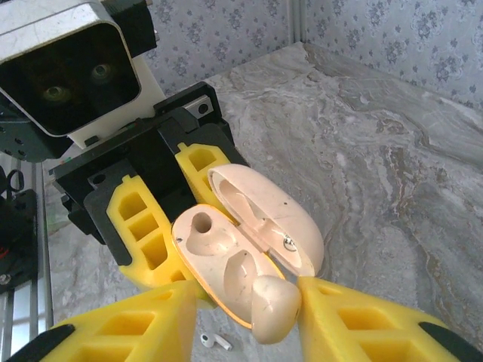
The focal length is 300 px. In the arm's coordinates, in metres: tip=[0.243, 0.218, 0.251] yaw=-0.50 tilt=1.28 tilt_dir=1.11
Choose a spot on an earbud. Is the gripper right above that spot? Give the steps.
Earbud: pixel (208, 338)
Spot straight below the gripper: (246, 293)
Error right in the image: about -0.067 m
Error up in the image: about 0.067 m (as if seen from straight overhead; perspective puts the point's pixel below the landing spot)
Image right, in the arm's axes = (cos(yaw), sin(yaw)) = (cos(-0.50), sin(-0.50)) = (0.878, -0.479)
Image up, in the arm's axes = (-sin(yaw), cos(yaw)) = (0.479, 0.878)
Move = error right * image right + error up * image up = -0.067 * (0.878, -0.479) + 0.067 * (0.479, 0.878) = (-0.027, 0.091) m
Goal = tip + move = (0.243, 0.218) + (-0.027, 0.091) = (0.216, 0.309) m
Length of the move = sqrt((-0.027)^2 + 0.091^2) = 0.095 m
Lined up (within 0.02 m)? 0.095 >= 0.02, so no
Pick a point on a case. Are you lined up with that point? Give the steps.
Case: pixel (225, 253)
Spot straight below the gripper: (246, 293)
Error right in the image: about -0.007 m
Error up in the image: about 0.012 m
Image right, in the arm's axes = (cos(yaw), sin(yaw)) = (cos(-0.50), sin(-0.50)) = (0.878, -0.479)
Image up, in the arm's axes = (-sin(yaw), cos(yaw)) = (0.479, 0.878)
Move = error right * image right + error up * image up = -0.007 * (0.878, -0.479) + 0.012 * (0.479, 0.878) = (0.000, 0.014) m
Goal = tip + move = (0.243, 0.218) + (0.000, 0.014) = (0.243, 0.232) m
Length of the move = sqrt(0.000^2 + 0.014^2) = 0.014 m
Lined up (within 0.02 m)? 0.014 < 0.02, so yes
